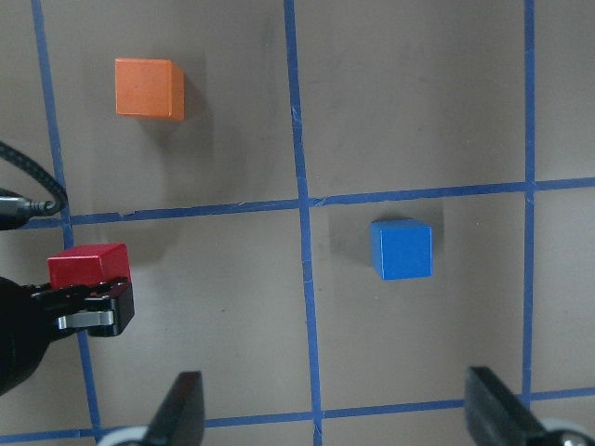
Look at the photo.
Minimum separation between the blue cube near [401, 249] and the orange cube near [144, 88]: 211 millimetres
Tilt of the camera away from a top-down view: 9°
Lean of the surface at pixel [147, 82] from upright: 89°
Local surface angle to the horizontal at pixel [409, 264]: 1°
